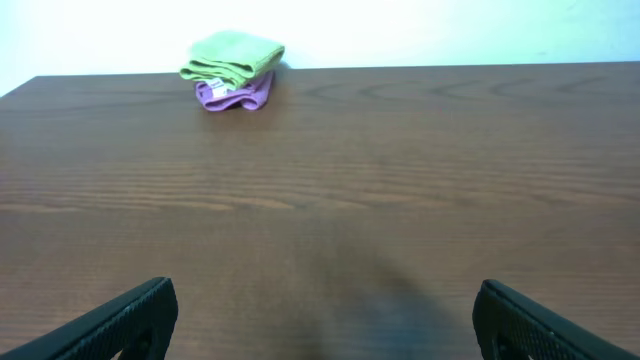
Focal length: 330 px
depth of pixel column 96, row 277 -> 10.7 inches.
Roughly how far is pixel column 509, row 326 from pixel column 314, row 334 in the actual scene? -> 7.0 inches.
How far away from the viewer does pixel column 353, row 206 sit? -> 12.8 inches.
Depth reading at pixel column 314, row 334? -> 9.1 inches.
